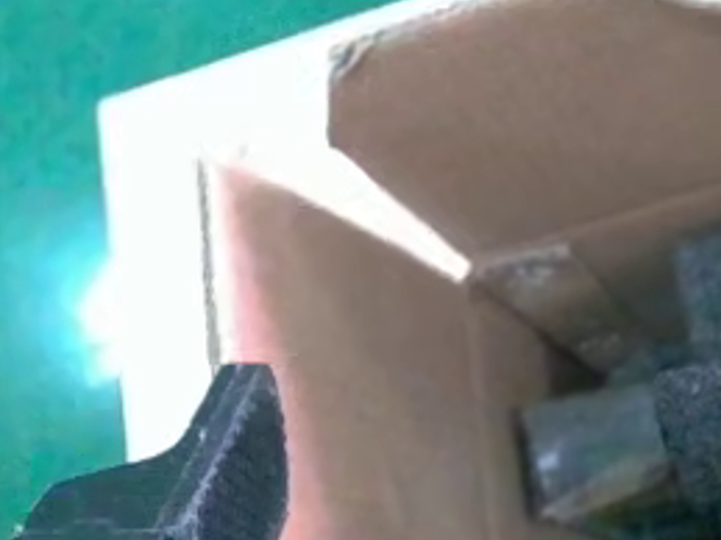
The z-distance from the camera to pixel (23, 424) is 52.6 centimeters.
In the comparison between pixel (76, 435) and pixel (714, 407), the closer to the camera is pixel (714, 407).
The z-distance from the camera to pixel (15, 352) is 53.4 centimeters.
